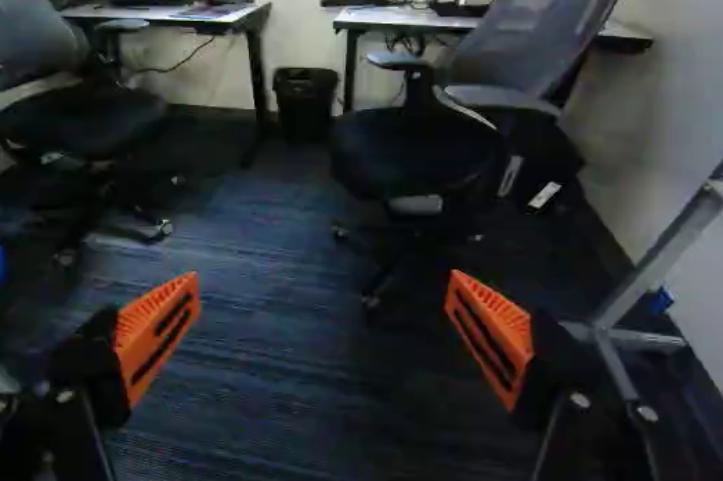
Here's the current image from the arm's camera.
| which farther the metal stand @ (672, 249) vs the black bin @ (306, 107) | The black bin |
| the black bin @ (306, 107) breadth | 0.31 m |
